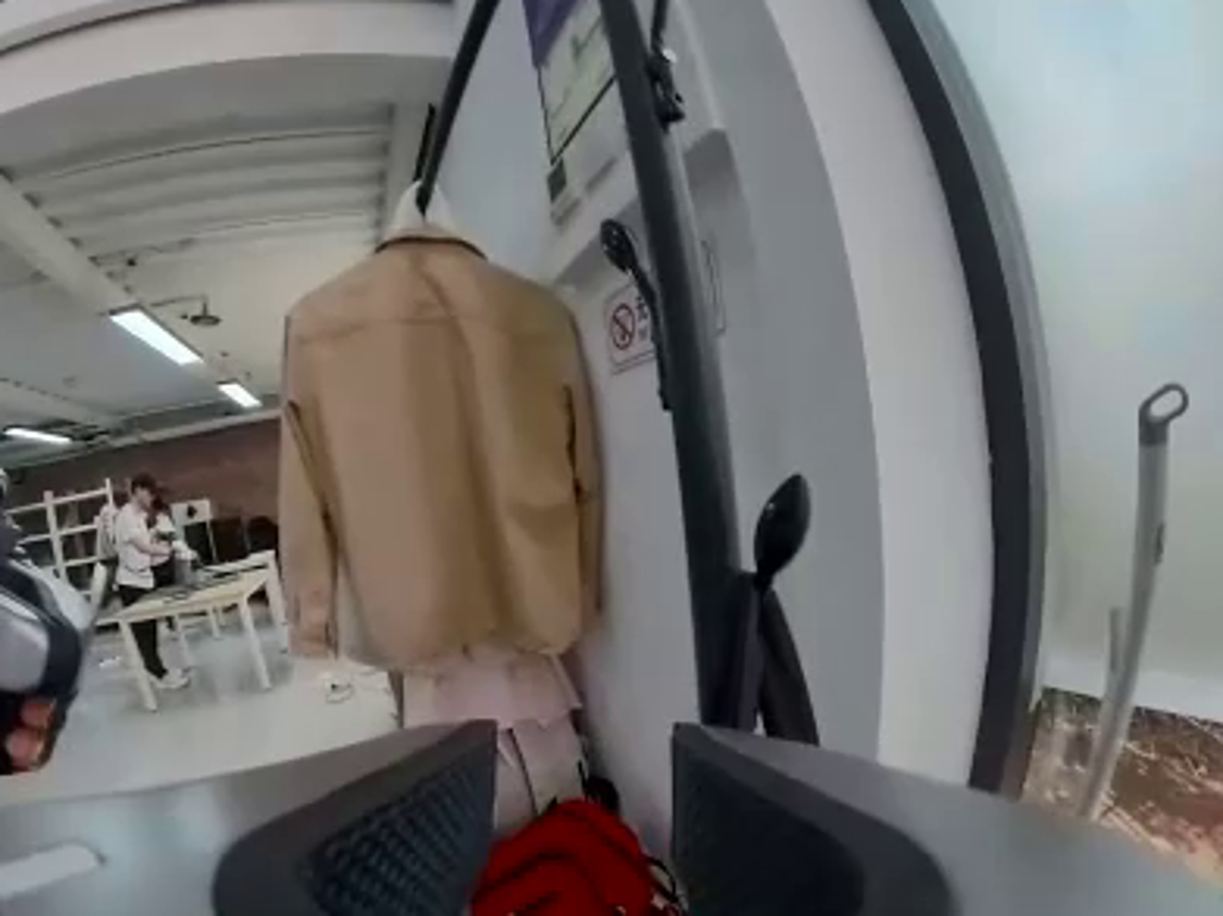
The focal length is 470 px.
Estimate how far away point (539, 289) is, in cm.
82.5
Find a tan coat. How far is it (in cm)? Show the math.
Location: (439, 417)
Opposite edges: (282, 456), (594, 438)
Size in pixels = √((594 − 282)² + (456 − 438)²) = 313 px
Physical size ≈ 51.9 cm
Depth = focal length × physical size / size in pixels = 470 × 51.9 / 313 = 77.9 cm
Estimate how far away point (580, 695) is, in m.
1.070
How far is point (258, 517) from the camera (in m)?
5.045
